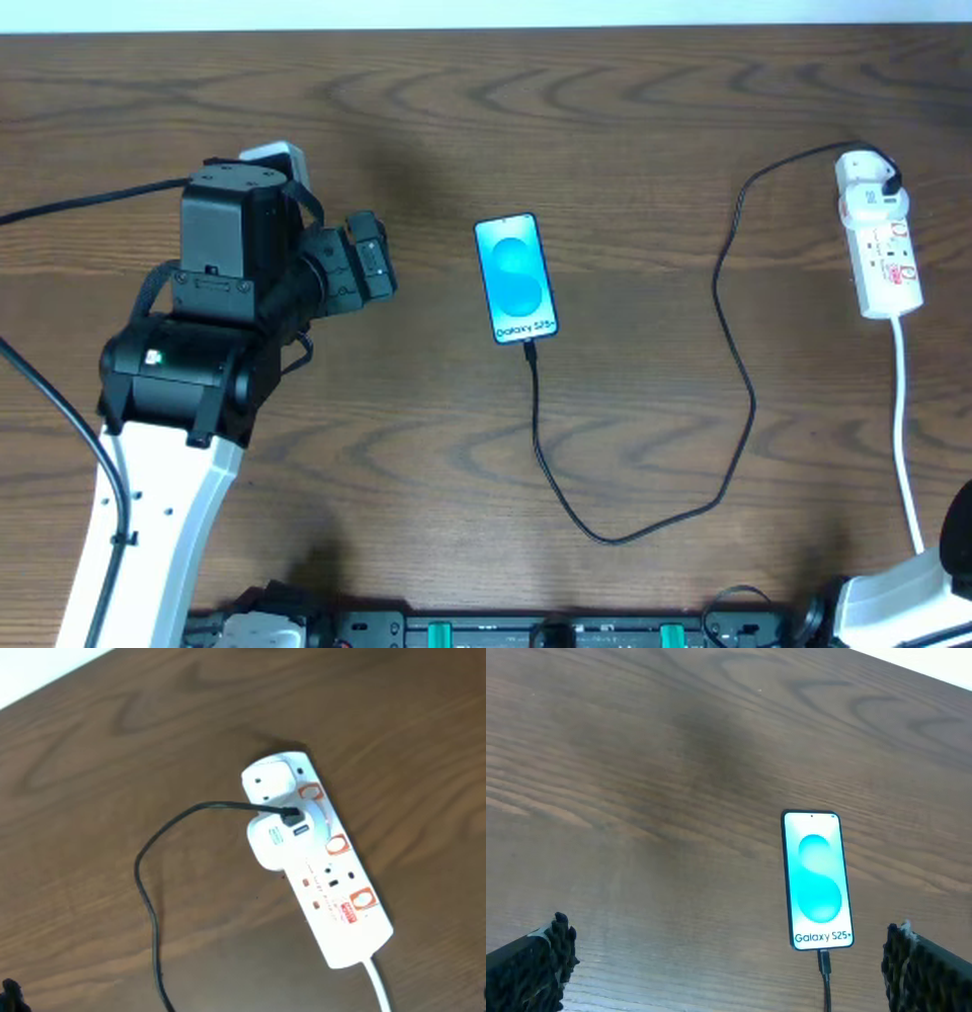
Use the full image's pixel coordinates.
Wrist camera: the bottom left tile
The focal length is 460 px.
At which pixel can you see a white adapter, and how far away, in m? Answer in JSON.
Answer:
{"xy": [276, 843], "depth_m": 0.395}

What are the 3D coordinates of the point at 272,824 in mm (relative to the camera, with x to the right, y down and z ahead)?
(26, -4, 396)

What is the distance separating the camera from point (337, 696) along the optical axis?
0.465m

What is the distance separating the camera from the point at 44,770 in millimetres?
524

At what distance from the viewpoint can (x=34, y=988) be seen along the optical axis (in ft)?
1.571

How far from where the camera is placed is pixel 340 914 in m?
0.405

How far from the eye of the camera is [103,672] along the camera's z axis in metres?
0.530

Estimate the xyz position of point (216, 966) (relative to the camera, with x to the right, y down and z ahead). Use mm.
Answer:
(-26, 134, 443)

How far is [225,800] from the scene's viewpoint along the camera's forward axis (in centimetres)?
47.1

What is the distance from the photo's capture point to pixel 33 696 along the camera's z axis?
54.6cm

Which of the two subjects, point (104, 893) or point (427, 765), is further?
point (104, 893)

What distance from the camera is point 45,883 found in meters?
0.498

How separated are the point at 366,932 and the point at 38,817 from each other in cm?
37.3

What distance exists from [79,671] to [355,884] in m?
0.395

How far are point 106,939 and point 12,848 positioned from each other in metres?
0.157

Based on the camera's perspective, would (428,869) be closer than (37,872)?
Yes

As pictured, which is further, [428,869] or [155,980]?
[155,980]

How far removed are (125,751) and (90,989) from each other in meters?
0.257
